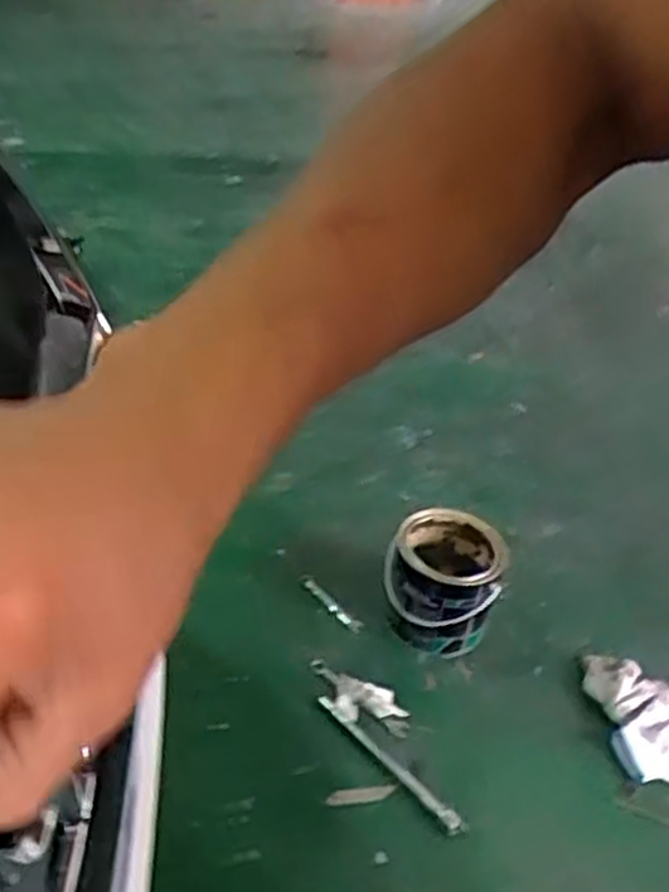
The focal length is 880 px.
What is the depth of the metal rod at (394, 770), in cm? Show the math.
Endpoints: (324, 695), (461, 831)
Physical size ≈ 26.2 cm
Apparent size = √((461 − 324)² + (831 − 695)²) = 193 px
Distance from the camera = focal length × physical size / apparent size = 880 × 26.2 / 193 = 119.5 cm
